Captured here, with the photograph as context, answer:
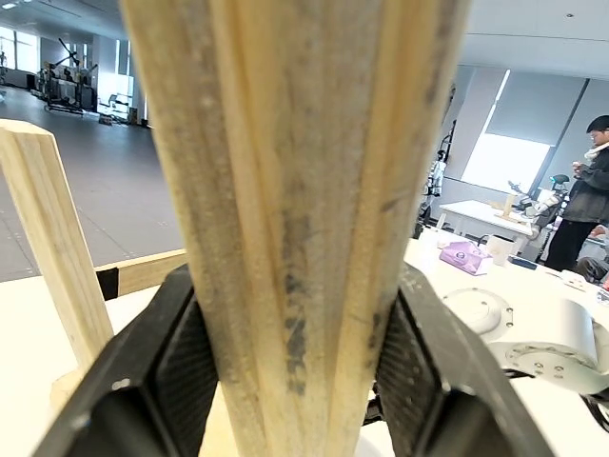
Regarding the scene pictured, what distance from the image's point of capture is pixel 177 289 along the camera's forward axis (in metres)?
0.066

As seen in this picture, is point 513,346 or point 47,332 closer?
point 513,346

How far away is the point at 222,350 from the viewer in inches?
2.70

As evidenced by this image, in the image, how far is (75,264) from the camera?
190 mm

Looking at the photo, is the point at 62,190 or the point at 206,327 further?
the point at 62,190

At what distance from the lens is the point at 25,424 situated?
22.8cm

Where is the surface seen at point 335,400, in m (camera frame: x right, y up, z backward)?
(0.008, -0.041, -0.076)

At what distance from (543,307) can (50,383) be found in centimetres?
44.1

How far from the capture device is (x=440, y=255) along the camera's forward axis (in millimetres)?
971

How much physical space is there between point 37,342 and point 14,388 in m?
0.062

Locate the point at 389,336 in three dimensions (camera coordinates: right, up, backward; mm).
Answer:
(20, -22, -67)

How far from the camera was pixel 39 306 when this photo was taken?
346 mm

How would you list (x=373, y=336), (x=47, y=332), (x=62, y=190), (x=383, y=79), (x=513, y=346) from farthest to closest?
(x=47, y=332), (x=513, y=346), (x=62, y=190), (x=373, y=336), (x=383, y=79)

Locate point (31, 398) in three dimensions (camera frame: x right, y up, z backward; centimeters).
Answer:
(-23.9, -13.6, -24.8)

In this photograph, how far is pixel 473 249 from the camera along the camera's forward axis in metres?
0.895

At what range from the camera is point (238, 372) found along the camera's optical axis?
7.2 centimetres

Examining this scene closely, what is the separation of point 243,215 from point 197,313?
0.087 feet

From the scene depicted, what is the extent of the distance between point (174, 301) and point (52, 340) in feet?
1.170

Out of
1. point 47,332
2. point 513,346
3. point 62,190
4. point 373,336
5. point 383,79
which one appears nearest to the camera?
point 383,79

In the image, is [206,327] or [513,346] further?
[513,346]

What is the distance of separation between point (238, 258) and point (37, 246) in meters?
0.192

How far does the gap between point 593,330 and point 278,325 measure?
292 mm

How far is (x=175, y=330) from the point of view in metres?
0.058
